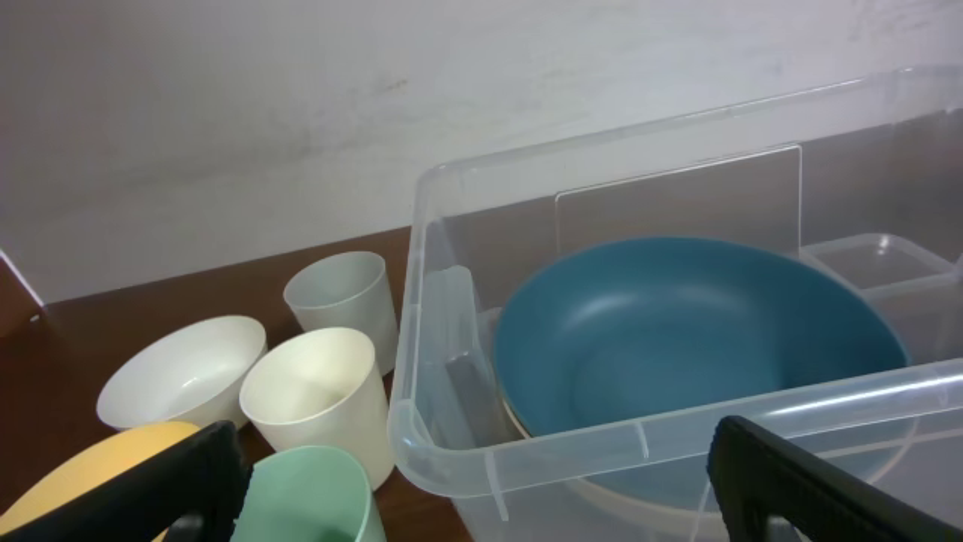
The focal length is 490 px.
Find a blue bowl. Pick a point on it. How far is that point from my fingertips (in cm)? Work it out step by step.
Where the fingertips would meet: pixel (478, 445), depth ≈ 9.5 cm
Blue bowl: pixel (664, 324), depth ≈ 32.7 cm
Ahead = object depth − fingertip depth = 32.7 − 9.5 = 23.2 cm
Right of the fingertips ≈ 12.2 cm
Down from the fingertips ≈ 0.1 cm
Straight-line distance = √(ahead² + right² + down²) = √(23.2² + 12.2² + 0.1²) = 26.2 cm
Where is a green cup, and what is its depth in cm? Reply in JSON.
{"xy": [309, 502], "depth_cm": 23.2}
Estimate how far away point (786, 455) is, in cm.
7.5
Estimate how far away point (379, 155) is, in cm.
58.8
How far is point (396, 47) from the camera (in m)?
0.528
